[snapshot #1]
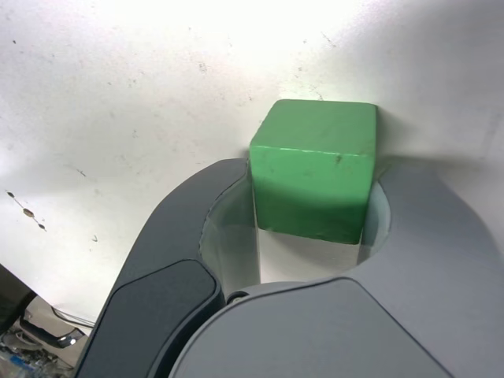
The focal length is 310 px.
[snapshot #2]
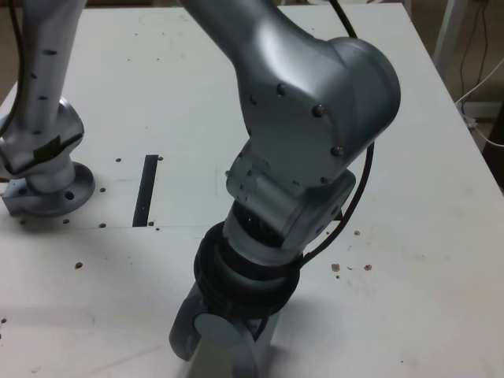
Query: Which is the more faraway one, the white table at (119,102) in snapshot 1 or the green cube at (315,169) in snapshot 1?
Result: the white table
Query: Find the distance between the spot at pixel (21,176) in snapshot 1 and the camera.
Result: 23.3 centimetres
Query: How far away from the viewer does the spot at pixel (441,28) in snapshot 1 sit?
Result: 9.8 centimetres
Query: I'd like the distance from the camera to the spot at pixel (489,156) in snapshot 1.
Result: 11.8 centimetres
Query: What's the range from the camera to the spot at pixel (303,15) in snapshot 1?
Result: 10.8 centimetres
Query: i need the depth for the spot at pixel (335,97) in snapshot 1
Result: 12.2 centimetres
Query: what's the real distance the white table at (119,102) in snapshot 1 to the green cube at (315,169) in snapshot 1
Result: 11.4 centimetres
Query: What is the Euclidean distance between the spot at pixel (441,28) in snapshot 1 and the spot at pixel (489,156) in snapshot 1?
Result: 5.3 centimetres
